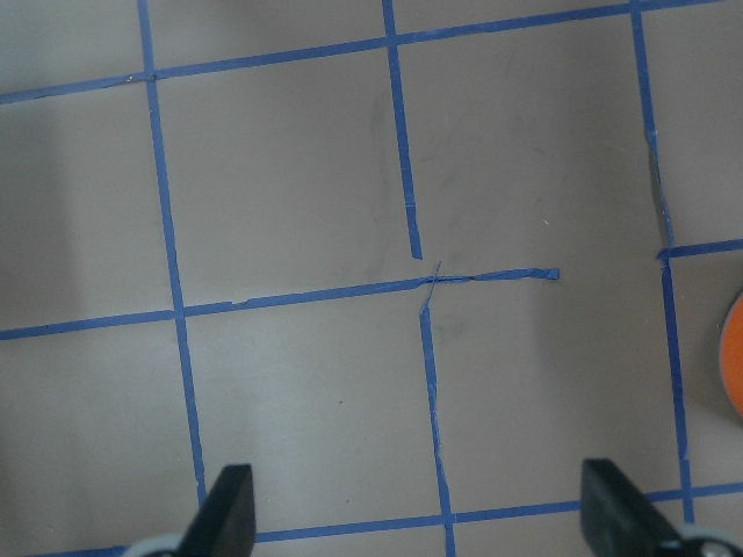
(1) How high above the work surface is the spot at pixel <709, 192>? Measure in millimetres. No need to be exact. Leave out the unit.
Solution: 0
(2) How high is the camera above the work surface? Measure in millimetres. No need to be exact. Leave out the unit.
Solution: 537
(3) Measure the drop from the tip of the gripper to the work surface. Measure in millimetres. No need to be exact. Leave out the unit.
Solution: 376
